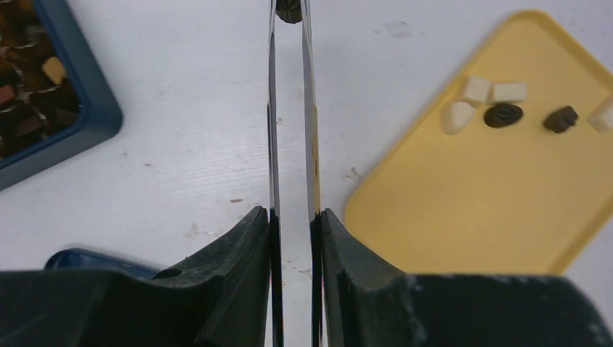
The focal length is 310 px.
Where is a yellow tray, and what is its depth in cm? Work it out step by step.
Position in the image: (483, 200)
Edge pixels: (429, 107), (587, 243)
Size in pixels = √((587 - 429)² + (243 - 107)²) = 208 px
Physical size ≈ 22.3 cm
Depth = focal length × physical size / size in pixels = 310 × 22.3 / 208 = 33.2 cm
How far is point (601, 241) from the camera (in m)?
0.336
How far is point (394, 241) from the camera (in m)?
0.327
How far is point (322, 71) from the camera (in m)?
0.325
